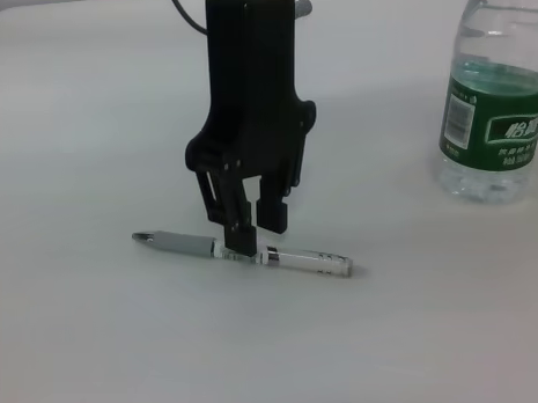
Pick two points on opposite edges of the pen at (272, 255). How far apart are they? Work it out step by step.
Physical span ≈ 14.1 cm
Edge pixels: (132, 235), (352, 267)
Span in pixels = √((352 - 132)² + (267 - 235)²) = 222 px
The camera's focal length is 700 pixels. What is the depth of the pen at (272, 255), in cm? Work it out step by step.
Distance = focal length × physical span / span in pixels = 700 × 14.1 / 222 = 44.5 cm
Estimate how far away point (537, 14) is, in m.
0.398
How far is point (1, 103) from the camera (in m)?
0.619
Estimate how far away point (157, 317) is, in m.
0.396
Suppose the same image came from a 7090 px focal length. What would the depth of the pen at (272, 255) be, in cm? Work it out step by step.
Distance = focal length × physical span / span in pixels = 7090 × 14.1 / 222 = 450.3 cm
